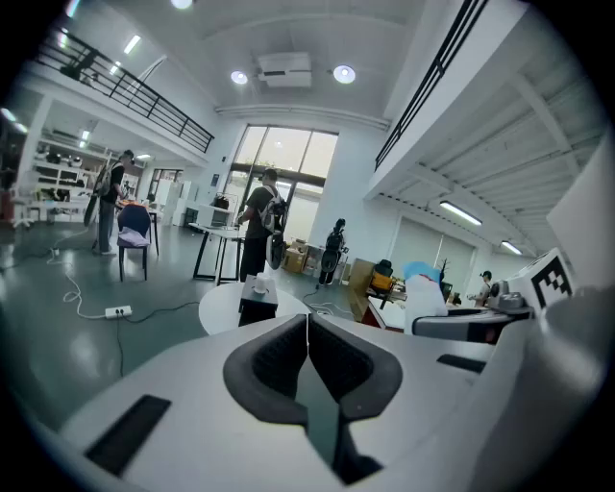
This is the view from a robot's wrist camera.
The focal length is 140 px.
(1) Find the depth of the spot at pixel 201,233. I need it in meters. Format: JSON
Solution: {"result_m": 4.30}
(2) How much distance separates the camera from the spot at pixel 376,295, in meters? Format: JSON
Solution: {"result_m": 3.93}
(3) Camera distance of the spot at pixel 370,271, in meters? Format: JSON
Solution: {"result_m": 4.09}
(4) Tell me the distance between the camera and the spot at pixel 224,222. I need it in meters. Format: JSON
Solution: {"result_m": 1.89}
